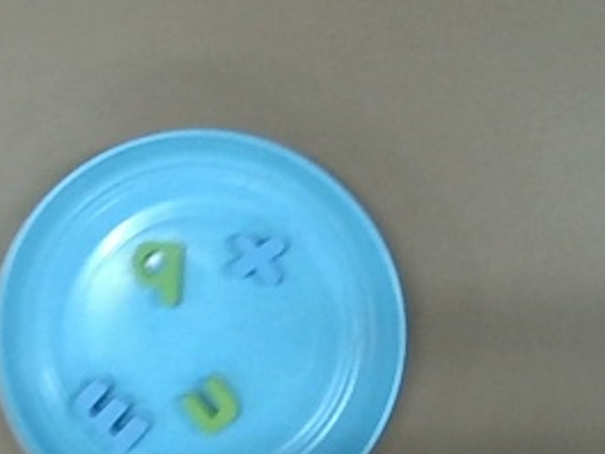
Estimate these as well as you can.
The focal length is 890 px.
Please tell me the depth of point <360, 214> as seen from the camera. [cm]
43.0

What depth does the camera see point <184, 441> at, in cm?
44.2

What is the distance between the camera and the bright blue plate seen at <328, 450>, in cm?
43.8

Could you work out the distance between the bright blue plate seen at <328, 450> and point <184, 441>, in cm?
7.3

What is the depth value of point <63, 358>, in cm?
43.5

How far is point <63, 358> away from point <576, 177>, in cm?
27.4

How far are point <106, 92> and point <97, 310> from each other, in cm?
10.9

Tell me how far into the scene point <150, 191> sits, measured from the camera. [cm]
44.0

